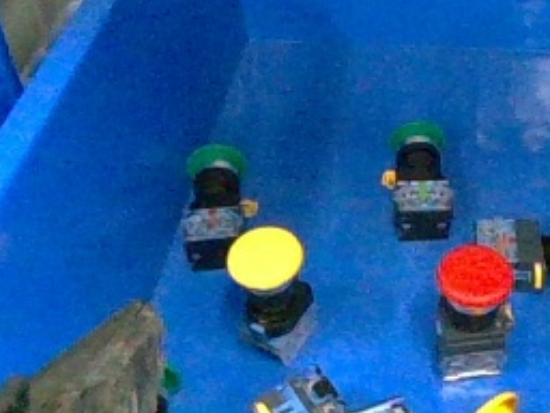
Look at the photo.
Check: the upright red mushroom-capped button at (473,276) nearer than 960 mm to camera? Yes.
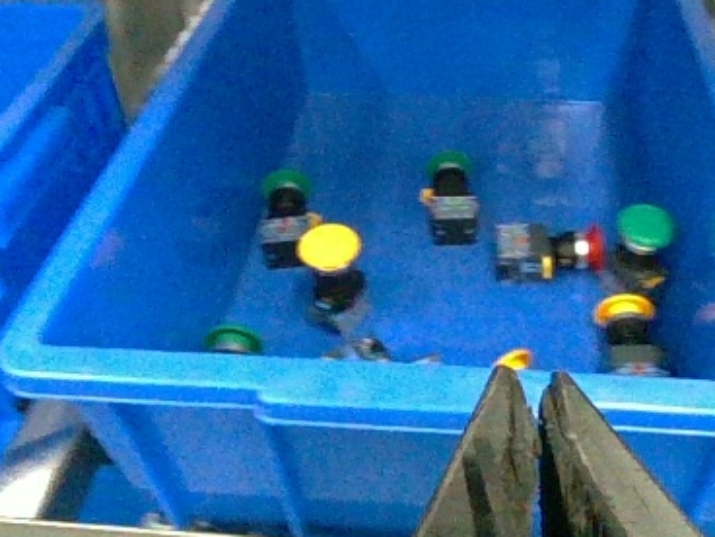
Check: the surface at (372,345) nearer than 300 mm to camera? No.
